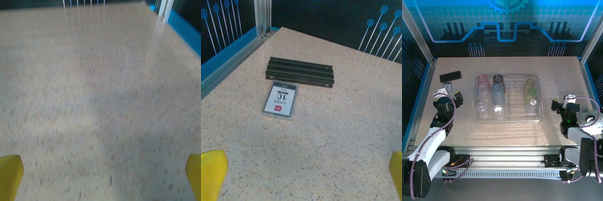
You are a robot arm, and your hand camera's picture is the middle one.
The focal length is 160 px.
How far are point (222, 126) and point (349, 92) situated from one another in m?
0.27

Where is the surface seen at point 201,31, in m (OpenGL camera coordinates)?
(-0.211, 0.145, -0.344)

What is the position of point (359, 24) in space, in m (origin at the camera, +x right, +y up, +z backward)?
(0.165, 0.216, -0.456)

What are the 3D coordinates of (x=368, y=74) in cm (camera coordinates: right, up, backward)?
(17.6, 6.8, -42.3)

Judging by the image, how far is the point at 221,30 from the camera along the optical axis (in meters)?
0.40

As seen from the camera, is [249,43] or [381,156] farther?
[249,43]

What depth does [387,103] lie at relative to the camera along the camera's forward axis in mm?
362

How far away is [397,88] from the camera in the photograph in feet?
1.32

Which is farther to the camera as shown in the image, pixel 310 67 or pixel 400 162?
pixel 310 67

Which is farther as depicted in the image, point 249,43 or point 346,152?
point 249,43

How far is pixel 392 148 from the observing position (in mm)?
286

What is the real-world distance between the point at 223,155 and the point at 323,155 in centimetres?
19.5

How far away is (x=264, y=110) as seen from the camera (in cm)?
29.3

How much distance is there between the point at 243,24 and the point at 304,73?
0.26 m

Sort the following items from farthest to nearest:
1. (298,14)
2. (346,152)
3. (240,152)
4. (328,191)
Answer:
(298,14) → (346,152) → (240,152) → (328,191)

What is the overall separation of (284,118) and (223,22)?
289 mm

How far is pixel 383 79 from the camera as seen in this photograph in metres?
0.42

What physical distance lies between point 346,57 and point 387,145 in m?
0.27

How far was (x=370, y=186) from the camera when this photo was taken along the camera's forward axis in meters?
0.24

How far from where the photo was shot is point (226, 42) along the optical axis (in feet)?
1.41

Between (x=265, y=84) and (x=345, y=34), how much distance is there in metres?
0.30

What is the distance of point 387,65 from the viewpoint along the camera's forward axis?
1.534 ft

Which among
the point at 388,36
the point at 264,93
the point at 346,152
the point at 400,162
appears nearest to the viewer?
the point at 400,162
